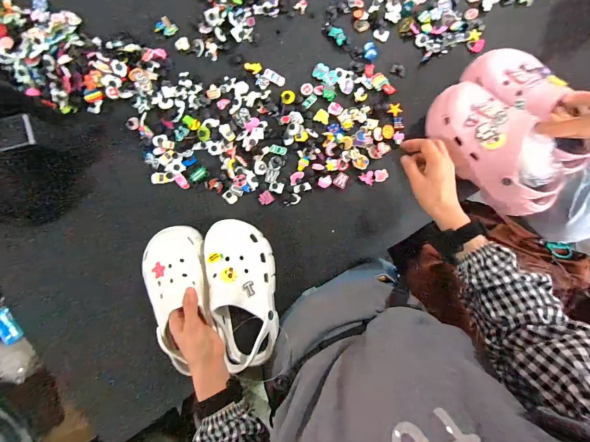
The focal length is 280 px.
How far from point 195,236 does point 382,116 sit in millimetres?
412

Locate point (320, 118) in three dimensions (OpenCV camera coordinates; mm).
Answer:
(48, -195, 542)

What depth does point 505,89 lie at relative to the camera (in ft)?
1.53

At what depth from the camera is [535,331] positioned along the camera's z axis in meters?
0.30

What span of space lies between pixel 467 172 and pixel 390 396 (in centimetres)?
39.5

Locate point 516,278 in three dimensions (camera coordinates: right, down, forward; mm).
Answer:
(266, 69, 342)

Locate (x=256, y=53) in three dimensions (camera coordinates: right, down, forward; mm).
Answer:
(-74, -323, 548)

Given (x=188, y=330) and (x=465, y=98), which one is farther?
(x=465, y=98)

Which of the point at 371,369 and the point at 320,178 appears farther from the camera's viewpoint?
the point at 320,178

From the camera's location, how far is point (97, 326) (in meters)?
0.68

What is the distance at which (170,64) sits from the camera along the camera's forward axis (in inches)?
21.15

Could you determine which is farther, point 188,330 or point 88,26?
point 88,26

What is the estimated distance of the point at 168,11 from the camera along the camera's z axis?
0.54 metres

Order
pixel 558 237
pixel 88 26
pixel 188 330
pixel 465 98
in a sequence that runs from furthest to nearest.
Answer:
pixel 558 237 → pixel 88 26 → pixel 465 98 → pixel 188 330

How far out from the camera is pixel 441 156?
43.4 cm

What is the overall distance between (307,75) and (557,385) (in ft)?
1.82

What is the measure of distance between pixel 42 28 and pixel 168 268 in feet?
1.61

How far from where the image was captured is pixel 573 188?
628 mm

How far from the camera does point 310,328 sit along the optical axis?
0.41 metres

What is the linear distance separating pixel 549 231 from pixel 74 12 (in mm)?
1086

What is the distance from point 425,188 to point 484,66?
25.9 cm

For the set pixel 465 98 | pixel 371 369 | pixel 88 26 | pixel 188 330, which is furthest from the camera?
pixel 88 26

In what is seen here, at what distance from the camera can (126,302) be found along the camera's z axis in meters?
0.73
